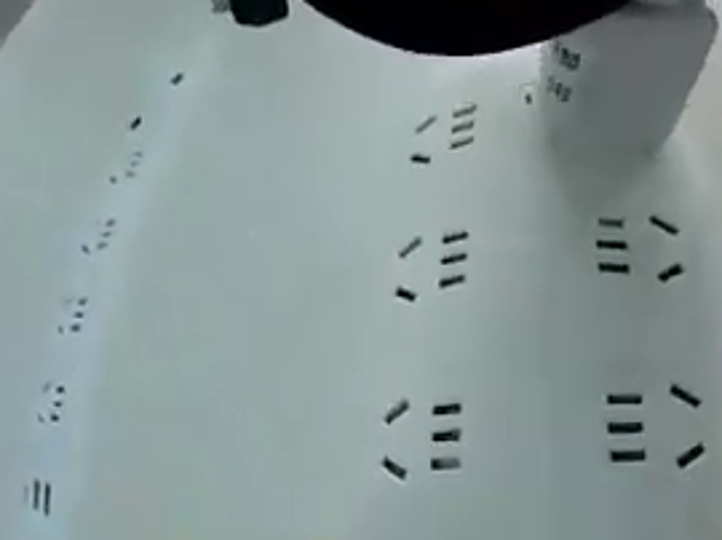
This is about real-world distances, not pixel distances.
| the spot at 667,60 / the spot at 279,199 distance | 0.146 m. |
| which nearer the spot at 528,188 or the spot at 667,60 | The spot at 667,60. |
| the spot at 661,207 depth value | 0.124 m. |
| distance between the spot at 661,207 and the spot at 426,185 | 0.068 m. |
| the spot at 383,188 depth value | 0.195 m. |
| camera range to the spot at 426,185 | 0.165 m. |
